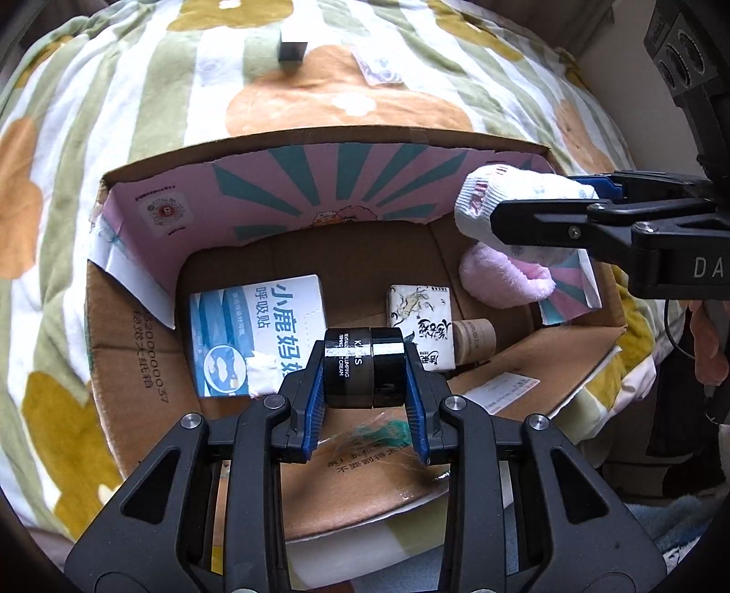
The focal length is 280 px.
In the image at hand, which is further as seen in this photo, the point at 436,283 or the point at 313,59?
the point at 313,59

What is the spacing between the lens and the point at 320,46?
0.289 m

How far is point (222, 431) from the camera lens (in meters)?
0.066

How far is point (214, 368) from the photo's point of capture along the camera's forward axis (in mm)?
143

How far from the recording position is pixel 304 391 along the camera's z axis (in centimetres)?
8.4

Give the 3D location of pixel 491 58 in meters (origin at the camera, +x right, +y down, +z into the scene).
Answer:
(0.263, -0.462, 0.408)

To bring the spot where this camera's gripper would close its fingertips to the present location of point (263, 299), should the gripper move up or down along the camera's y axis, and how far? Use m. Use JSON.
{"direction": "up", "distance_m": 0.023}

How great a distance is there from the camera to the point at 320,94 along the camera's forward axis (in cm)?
27.1

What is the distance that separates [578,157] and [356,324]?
0.535 meters

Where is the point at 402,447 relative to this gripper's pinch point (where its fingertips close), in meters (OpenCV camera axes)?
(0.018, 0.049, -0.009)

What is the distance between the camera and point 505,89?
357 millimetres

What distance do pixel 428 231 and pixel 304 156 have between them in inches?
5.36

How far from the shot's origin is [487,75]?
0.372 metres

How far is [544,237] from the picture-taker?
9.5 cm

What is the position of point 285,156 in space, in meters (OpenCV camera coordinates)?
(-0.042, -0.063, 0.132)

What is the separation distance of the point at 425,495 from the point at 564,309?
203 millimetres

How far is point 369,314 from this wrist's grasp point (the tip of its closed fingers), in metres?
0.077

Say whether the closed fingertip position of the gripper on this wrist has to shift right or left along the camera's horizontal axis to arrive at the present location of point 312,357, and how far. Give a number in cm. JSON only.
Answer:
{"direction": "left", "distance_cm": 2.0}

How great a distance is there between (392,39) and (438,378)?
51.9cm

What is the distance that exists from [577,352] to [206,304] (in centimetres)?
24.9

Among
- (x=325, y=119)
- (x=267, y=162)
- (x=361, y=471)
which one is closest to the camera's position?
(x=361, y=471)

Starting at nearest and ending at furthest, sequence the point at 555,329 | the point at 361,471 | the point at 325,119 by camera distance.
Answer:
the point at 361,471 < the point at 555,329 < the point at 325,119

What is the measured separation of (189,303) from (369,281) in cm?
13.0

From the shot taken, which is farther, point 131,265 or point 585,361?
point 585,361

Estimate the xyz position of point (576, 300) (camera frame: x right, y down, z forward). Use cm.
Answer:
(17.9, 1.9, 19.1)

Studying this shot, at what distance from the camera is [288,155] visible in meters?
0.132

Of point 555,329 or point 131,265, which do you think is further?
point 555,329
